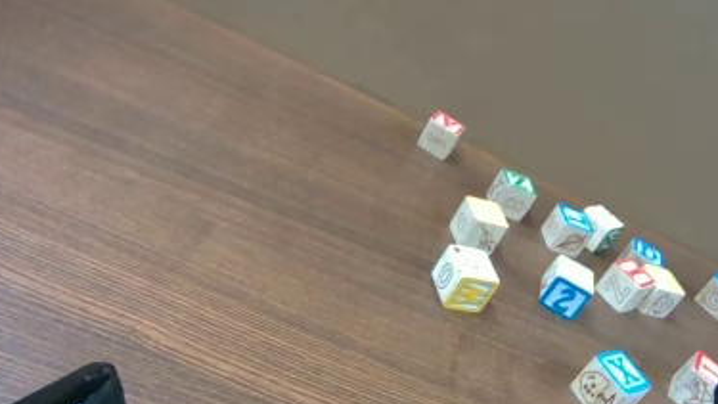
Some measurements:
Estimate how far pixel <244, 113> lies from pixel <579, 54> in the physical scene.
12.4 inches.

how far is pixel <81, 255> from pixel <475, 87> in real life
15.8 inches.

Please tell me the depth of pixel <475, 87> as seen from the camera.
23.8 inches.

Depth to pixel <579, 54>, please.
22.3 inches.

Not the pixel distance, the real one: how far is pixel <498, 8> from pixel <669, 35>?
6.3 inches.

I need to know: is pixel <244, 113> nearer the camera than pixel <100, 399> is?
No.

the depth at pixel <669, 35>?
21.3 inches.

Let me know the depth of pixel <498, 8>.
22.1 inches.

